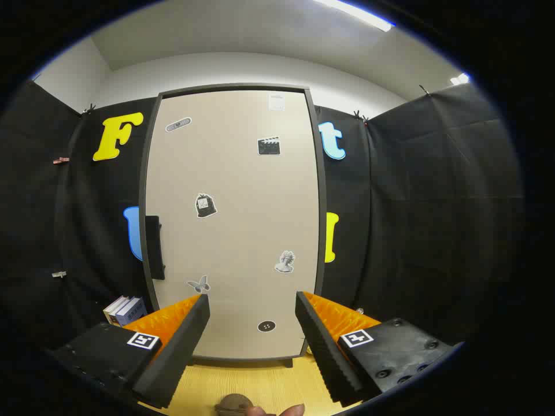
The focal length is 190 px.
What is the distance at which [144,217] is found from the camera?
31.5 centimetres

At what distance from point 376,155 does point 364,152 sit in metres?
0.09

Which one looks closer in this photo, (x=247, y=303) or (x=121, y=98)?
(x=247, y=303)

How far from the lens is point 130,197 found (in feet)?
2.28

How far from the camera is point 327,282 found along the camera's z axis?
1.05m

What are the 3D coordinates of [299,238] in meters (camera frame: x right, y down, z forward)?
(0.044, 0.070, 0.373)

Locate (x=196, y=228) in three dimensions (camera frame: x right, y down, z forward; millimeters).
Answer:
(-155, 45, 341)

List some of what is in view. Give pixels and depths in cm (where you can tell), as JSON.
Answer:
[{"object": "shoe cabinet", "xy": [232, 225], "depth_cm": 35.3}, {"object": "wooden floor", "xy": [254, 384]}, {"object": "dark handle", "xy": [154, 247], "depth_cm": 31.1}]

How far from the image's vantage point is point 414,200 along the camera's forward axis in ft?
2.73

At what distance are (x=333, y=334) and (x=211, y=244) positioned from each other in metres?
0.31

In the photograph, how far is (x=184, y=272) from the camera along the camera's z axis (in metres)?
0.33

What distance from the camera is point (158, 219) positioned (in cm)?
31.3

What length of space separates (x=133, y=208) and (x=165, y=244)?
1.853 ft

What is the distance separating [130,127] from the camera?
0.70 m

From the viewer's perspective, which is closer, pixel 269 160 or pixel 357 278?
pixel 269 160

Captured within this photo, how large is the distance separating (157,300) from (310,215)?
15.93 inches

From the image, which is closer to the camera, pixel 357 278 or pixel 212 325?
pixel 212 325

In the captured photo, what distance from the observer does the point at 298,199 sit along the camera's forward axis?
37.5 cm
